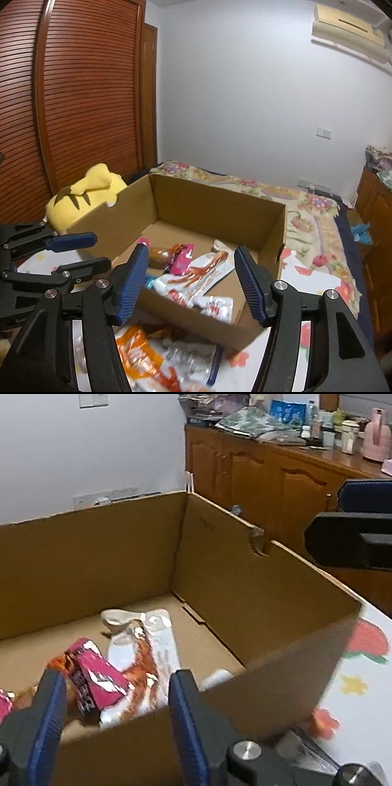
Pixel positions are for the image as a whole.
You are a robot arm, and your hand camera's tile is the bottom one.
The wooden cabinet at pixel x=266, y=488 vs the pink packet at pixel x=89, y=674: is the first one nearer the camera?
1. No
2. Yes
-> 1. No
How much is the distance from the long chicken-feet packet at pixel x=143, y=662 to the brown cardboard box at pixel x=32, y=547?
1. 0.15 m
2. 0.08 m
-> 1. 0.15 m
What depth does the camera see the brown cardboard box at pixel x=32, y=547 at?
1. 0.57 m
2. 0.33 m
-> 2. 0.33 m
